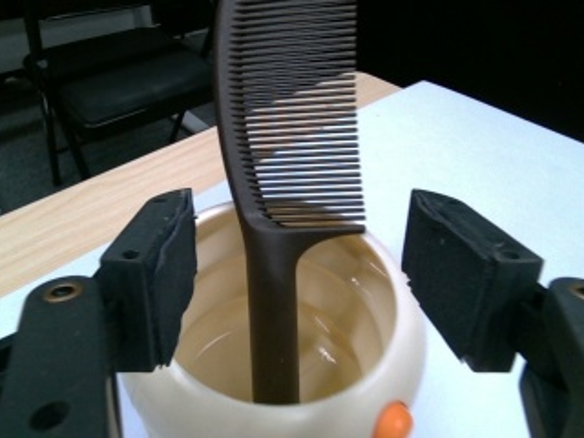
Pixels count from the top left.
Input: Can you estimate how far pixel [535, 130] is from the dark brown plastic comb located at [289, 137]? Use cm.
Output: 38.6 centimeters or so.
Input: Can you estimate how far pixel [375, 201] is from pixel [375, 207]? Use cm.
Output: 0.7 centimeters or so.
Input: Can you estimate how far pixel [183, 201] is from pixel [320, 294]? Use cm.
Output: 10.9 centimeters or so.
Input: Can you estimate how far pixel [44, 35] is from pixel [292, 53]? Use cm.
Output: 124.5 centimeters or so.
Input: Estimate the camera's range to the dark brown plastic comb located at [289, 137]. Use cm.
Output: Approximately 13.0 centimeters.
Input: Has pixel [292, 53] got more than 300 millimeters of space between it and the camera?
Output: No
